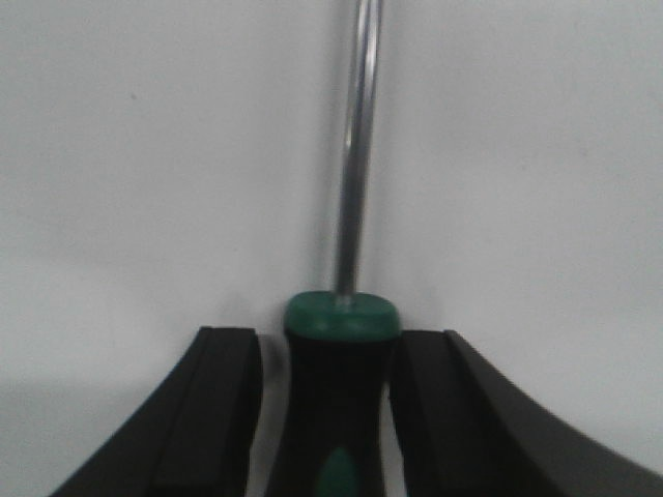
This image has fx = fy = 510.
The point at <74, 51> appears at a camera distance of twelve centimetres.
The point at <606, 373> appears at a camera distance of thirteen centimetres.
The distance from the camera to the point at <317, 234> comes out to thirteen centimetres.
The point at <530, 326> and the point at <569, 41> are seven centimetres apart.
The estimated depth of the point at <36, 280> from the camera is twelve centimetres.
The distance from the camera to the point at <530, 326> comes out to thirteen centimetres.
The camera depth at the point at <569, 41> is twelve centimetres.
